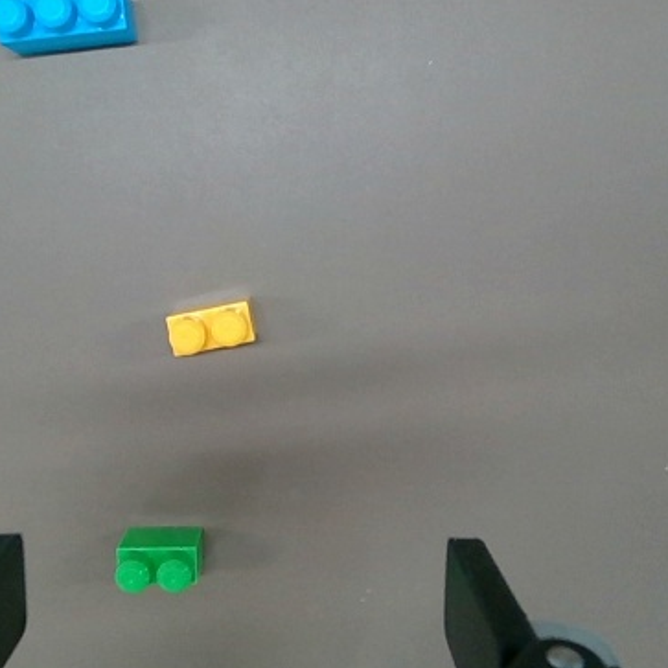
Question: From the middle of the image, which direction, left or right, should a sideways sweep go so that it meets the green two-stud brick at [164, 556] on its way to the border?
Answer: Left

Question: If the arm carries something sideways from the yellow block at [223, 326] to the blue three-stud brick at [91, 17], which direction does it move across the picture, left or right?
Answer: Left

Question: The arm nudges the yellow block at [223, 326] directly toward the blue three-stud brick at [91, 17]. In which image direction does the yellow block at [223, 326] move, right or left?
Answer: Left

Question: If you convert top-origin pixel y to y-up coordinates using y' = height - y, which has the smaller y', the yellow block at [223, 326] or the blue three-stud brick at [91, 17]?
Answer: The yellow block

